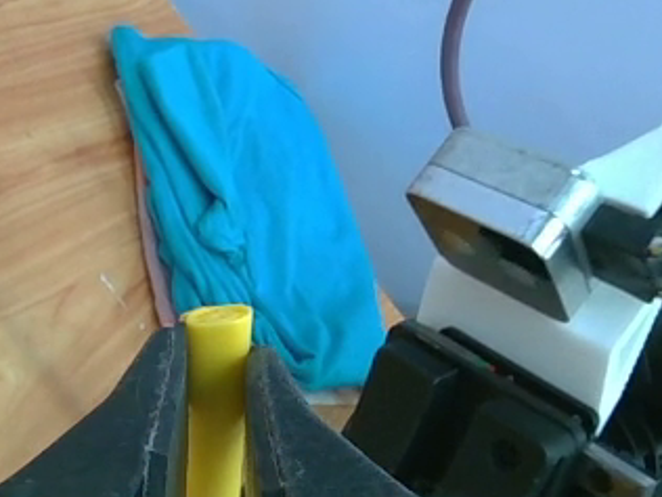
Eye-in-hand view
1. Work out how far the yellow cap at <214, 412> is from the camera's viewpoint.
approximately 0.14 meters
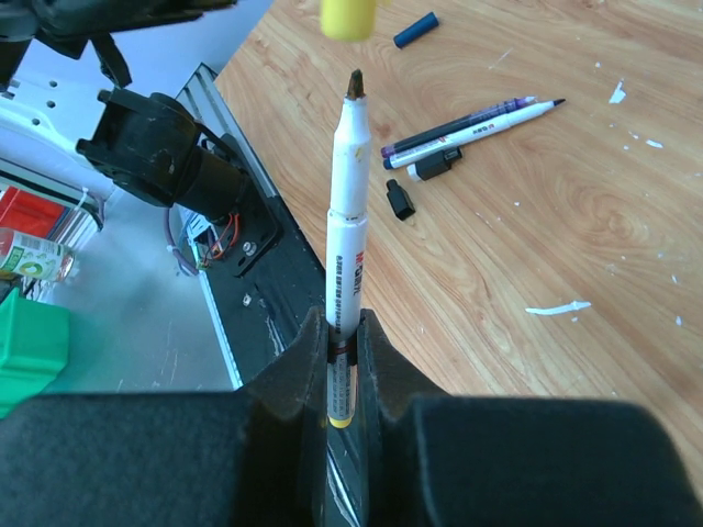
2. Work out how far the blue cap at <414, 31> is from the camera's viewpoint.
approximately 0.37 meters
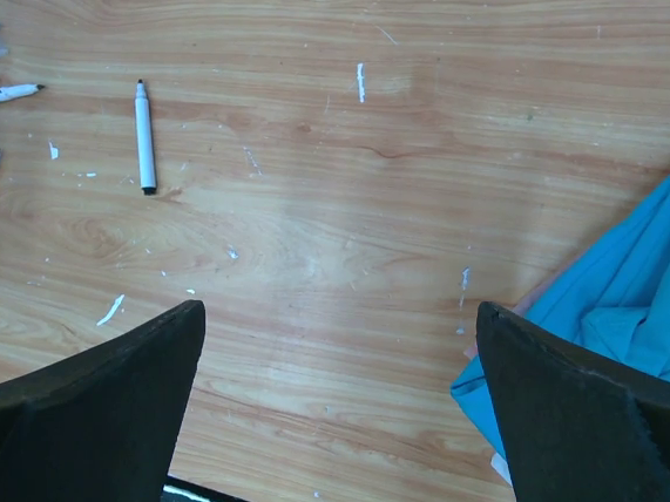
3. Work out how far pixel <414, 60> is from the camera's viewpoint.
approximately 0.29 meters
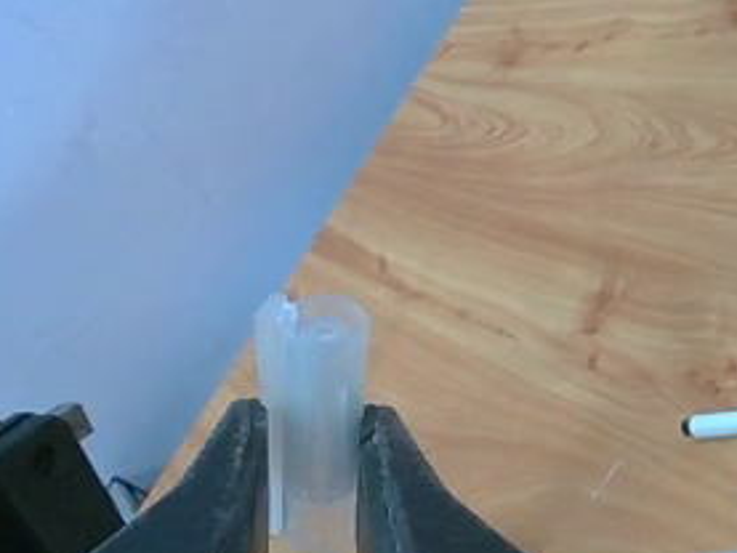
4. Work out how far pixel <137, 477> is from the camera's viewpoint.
approximately 0.85 meters
